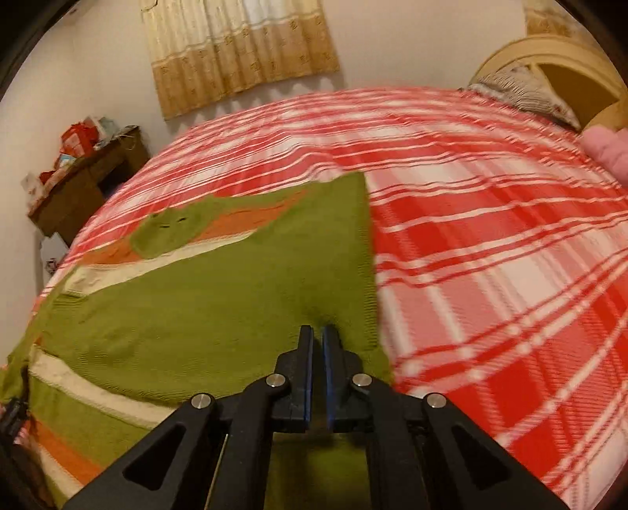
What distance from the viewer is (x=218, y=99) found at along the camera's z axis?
4.828 ft

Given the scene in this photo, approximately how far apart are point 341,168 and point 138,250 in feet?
0.87

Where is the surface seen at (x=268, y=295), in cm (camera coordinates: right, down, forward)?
(-2.8, 1.5, 14.0)

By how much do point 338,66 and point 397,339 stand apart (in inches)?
79.56

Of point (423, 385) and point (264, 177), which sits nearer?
point (423, 385)

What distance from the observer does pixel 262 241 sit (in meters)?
0.18

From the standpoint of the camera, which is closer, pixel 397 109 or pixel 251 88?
pixel 397 109

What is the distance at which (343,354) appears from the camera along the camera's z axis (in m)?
0.09

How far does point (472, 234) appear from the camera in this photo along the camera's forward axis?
0.547ft

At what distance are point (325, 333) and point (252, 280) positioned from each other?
0.214 feet

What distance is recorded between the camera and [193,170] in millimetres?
402

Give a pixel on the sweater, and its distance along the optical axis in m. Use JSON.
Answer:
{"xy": [203, 314], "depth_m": 0.138}

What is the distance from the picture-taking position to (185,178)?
375mm

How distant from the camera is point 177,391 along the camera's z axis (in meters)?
0.10

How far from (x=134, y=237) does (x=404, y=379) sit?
324 millimetres

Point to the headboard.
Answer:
[557, 67]

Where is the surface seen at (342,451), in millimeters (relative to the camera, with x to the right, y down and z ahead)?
(11, 77, 81)

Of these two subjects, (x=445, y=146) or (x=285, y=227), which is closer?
(x=285, y=227)

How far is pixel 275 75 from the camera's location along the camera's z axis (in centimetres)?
137.6
